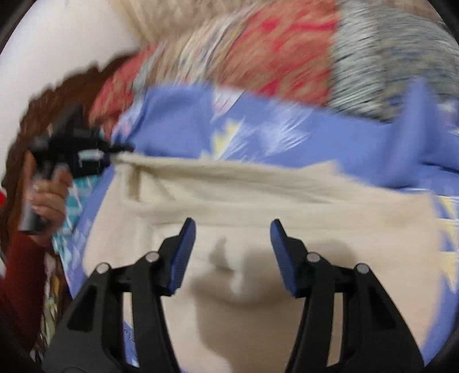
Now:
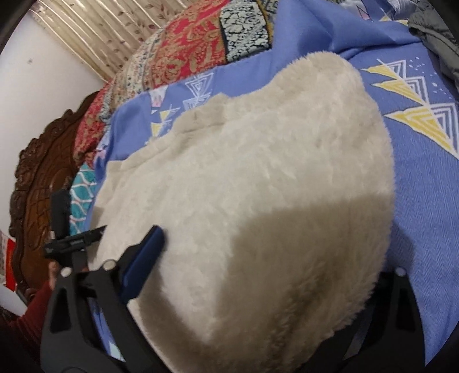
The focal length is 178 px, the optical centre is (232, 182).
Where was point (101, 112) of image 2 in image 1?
[134, 79]
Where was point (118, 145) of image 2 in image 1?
[149, 127]
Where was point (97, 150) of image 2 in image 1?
[120, 119]
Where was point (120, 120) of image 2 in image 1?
[162, 101]
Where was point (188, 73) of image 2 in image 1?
[276, 92]
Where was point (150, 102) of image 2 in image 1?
[212, 101]
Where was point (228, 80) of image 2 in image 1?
[329, 136]
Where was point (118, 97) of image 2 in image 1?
[163, 72]
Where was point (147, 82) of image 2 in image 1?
[212, 74]
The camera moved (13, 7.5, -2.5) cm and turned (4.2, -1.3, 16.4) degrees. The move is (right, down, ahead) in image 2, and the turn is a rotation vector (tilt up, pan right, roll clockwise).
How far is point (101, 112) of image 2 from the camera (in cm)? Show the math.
In image 1: (134, 79)
Lens distortion: too large to triangulate
Depth by eye ≈ 59.3 cm
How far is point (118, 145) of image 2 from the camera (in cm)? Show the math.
In image 1: (149, 127)
Lens distortion: too large to triangulate
Depth by eye ≈ 52.6 cm
